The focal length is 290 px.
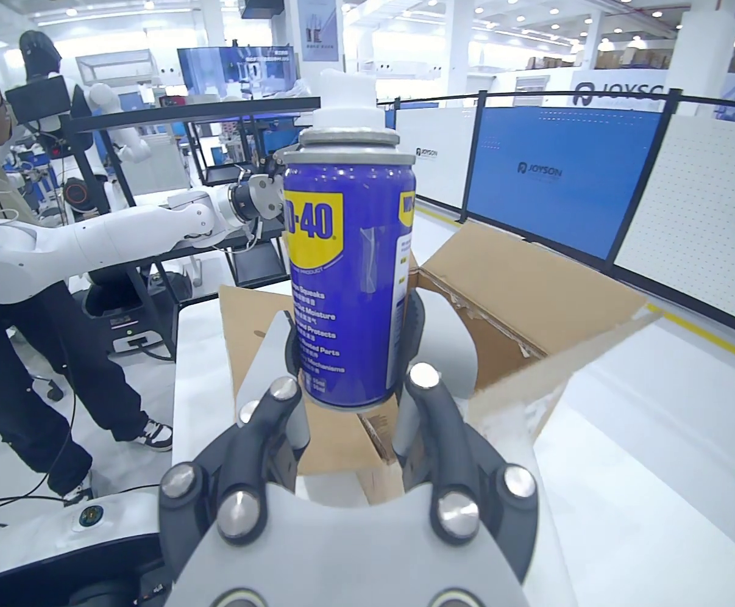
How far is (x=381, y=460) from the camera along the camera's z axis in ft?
0.804

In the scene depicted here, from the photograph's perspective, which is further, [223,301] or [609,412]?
[609,412]

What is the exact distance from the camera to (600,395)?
1.245 m

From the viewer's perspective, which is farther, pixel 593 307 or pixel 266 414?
pixel 593 307

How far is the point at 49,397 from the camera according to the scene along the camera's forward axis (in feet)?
4.174

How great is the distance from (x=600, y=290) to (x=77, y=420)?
1.843 m

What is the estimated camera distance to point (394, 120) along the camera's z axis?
10.872 ft

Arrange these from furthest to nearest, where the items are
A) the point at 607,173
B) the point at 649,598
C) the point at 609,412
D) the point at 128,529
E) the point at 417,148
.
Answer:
the point at 417,148, the point at 607,173, the point at 609,412, the point at 128,529, the point at 649,598

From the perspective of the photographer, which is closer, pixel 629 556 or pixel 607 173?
pixel 629 556

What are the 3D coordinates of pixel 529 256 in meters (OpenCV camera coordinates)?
(0.227, -0.062, 0.413)

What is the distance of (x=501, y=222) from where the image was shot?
2.512 m

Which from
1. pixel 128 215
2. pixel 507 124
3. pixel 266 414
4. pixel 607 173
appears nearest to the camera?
pixel 266 414

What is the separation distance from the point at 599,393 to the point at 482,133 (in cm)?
213.8

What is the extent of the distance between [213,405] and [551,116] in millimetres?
2514

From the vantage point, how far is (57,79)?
1.020 meters

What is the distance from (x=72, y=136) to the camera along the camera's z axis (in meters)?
0.582

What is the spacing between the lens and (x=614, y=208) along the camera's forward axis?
5.757 ft

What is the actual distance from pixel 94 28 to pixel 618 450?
634.3 cm

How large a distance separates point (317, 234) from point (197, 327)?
2.307 feet

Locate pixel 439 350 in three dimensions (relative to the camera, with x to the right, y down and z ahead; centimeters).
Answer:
(2.2, 1.6, 9.2)

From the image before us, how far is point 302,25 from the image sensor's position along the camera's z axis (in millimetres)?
2909

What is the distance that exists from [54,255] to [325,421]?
19.93 inches

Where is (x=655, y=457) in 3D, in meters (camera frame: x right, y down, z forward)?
(1.050, 0.564, 1.013)
